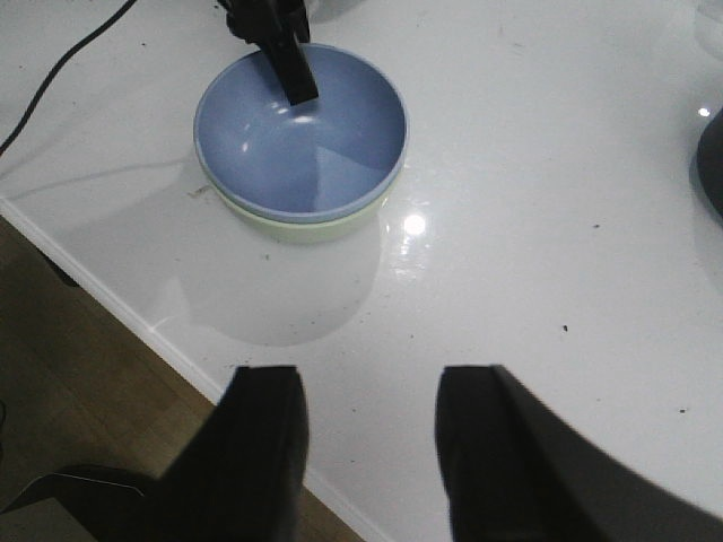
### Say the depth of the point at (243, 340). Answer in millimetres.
Estimated at 359 mm.

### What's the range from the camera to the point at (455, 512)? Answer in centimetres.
Roughly 9.7 cm from the viewpoint.

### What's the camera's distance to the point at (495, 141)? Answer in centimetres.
I'd say 45.2 cm.

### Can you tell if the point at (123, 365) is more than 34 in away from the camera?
Yes.

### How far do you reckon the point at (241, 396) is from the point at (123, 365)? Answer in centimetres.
Around 118.3 cm.

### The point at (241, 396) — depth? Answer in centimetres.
About 9.8 cm from the camera.

